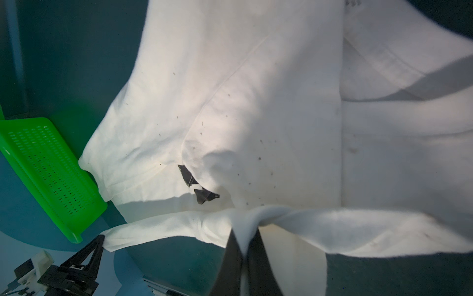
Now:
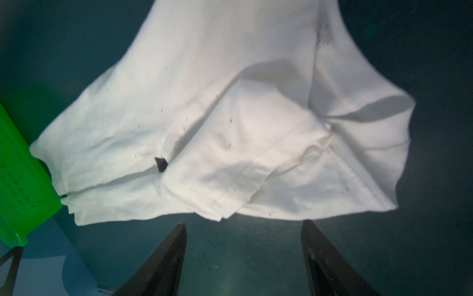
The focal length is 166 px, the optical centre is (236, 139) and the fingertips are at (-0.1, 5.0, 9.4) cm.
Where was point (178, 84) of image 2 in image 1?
[189, 87]
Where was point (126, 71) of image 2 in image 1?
[138, 83]
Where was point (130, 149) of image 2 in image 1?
[154, 158]
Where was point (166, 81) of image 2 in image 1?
[177, 86]
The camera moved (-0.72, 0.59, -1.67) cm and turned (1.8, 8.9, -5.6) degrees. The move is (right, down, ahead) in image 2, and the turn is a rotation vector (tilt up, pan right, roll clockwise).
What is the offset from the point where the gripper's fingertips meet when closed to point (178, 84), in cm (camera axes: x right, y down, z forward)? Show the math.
Same point in image 1: (189, 87)
Lens distortion: small, but non-square pixels can throw off triangulation
Depth ≈ 17.6 cm
Right of the camera ≈ -6.2 cm
Down from the camera ≈ -5.5 cm
Offset = (right, down, depth) − fingertips = (-6.2, -5.5, 17.6) − (-0.1, 5.0, 9.4) = (-6.1, -10.5, 8.2) cm
If I closed now, would that point be between the fingertips? no
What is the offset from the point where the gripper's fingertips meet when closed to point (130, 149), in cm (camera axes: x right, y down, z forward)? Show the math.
Same point in image 1: (154, 158)
Lens distortion: small
Corrected for the turn = (154, 158) rotated by (-1.8, -8.9, 5.6) degrees = (117, 155)
Disparity in x = 117 − 130 = -13 px
Pixels from centre = 117 − 236 = -119 px
Depth = (focal length × move right − pixels from centre × move ahead) / disparity = (166 × (-0.72) − (-119) × (-1.67)) / (-13) = (-119.52 − 198.73) / (-13) = -318.25 / (-13) = 24.5 cm
Right of the camera ≈ -15.7 cm
Down from the camera ≈ 1.3 cm
Offset = (right, down, depth) − fingertips = (-15.7, 1.3, 24.5) − (-0.1, 5.0, 9.4) = (-15.6, -3.7, 15.1) cm
If I closed now, would that point be between the fingertips? no
